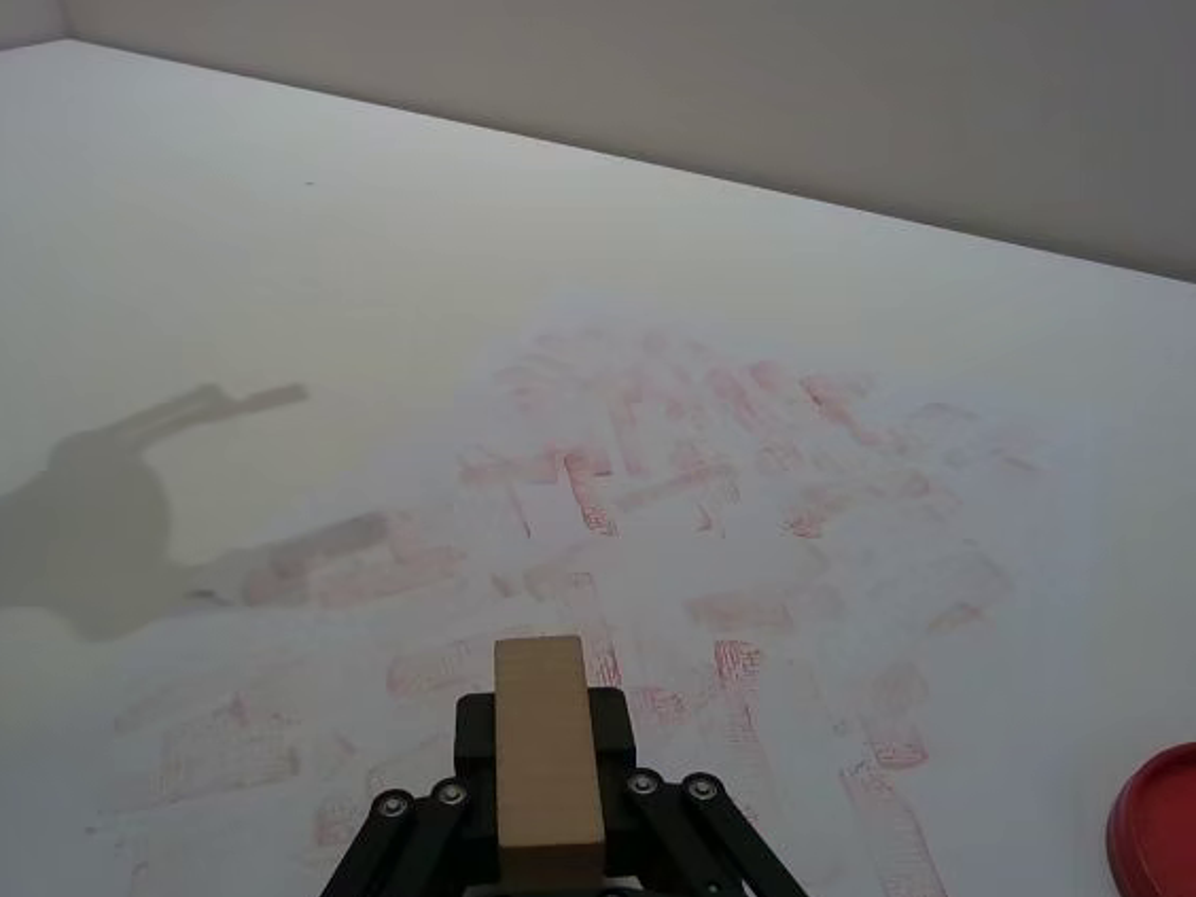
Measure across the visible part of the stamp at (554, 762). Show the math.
Actual span ≈ 1.8 cm
Edges: (494, 765), (596, 760)
Span in pixels = √((596 − 494)² + (765 − 760)²) = 102 px
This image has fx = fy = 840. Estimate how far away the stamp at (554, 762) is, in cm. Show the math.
Depth = focal length × actual span / span in pixels = 840 × 1.8 / 102 = 14.8 cm
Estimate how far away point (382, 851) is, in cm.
13.2
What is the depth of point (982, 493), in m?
0.256
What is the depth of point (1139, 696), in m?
0.200
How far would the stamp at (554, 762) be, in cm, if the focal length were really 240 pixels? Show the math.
Depth = focal length × actual span / span in pixels = 240 × 1.8 / 102 = 4.2 cm
